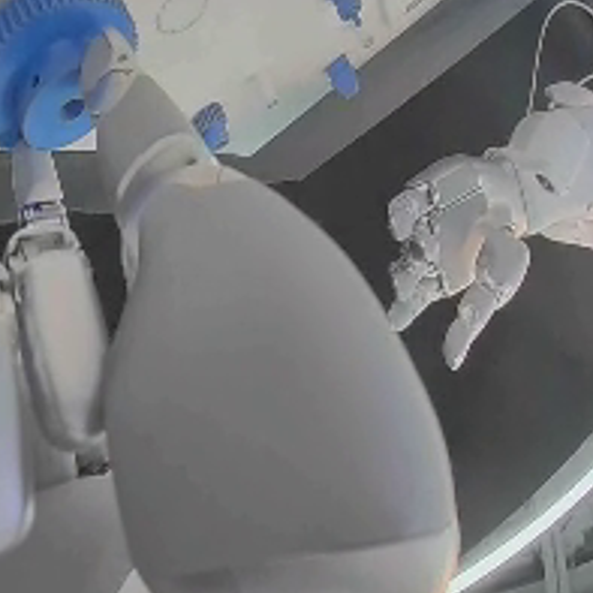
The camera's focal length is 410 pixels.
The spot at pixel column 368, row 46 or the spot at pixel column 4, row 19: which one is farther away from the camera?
That would be the spot at pixel column 368, row 46.
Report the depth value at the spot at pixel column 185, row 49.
16.7 cm, roughly.
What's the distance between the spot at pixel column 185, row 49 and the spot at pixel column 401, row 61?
My estimate is 34.5 cm.
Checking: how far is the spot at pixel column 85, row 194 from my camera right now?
Looks like 24.0 cm.
